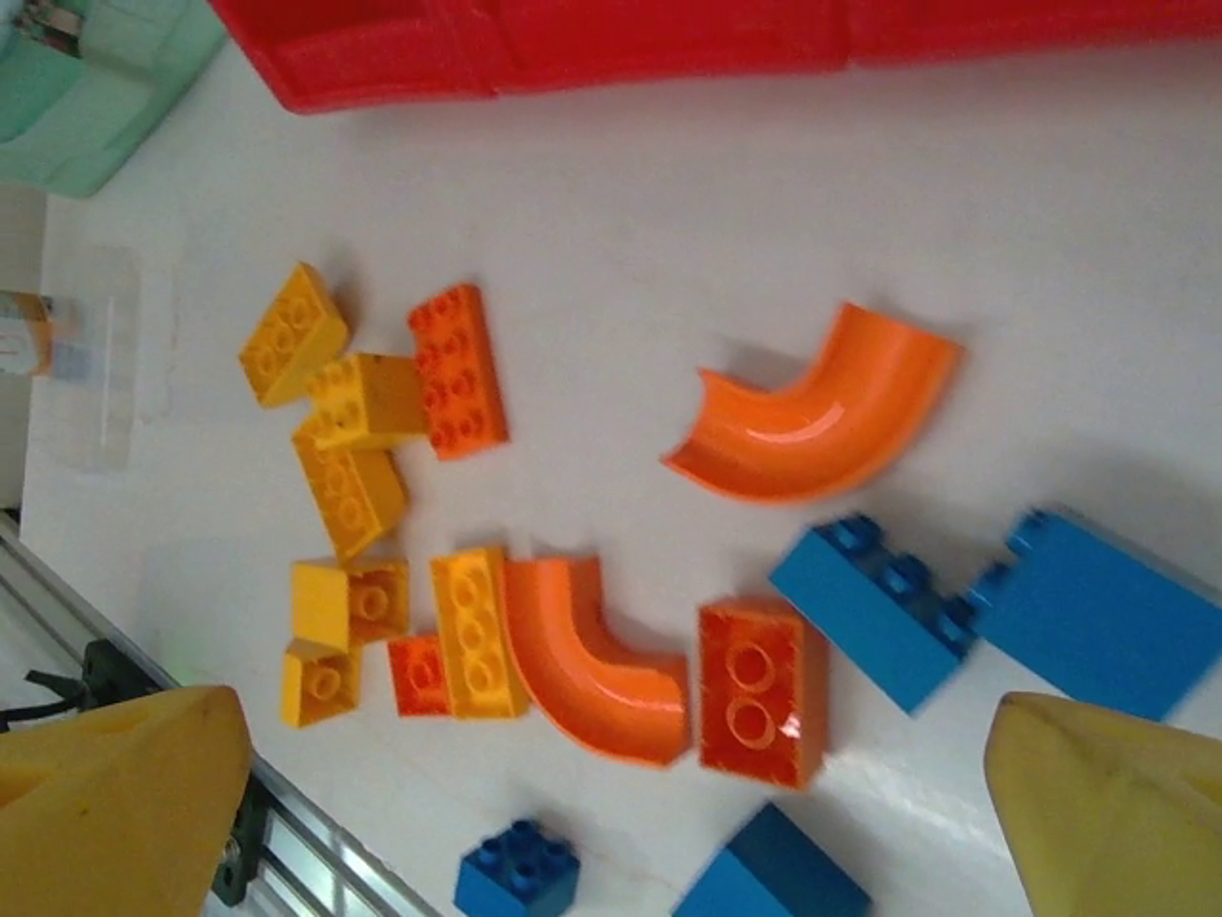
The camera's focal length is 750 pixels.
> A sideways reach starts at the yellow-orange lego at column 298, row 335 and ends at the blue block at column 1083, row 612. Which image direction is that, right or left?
right
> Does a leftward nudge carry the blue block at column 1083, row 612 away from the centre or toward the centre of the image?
toward the centre
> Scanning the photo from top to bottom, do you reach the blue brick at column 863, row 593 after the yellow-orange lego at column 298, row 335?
yes
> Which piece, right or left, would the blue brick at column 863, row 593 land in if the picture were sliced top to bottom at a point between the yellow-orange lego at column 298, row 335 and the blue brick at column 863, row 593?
right
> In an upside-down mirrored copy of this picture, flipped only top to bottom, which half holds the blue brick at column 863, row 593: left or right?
right
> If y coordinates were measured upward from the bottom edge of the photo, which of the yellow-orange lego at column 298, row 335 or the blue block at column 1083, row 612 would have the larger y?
the yellow-orange lego
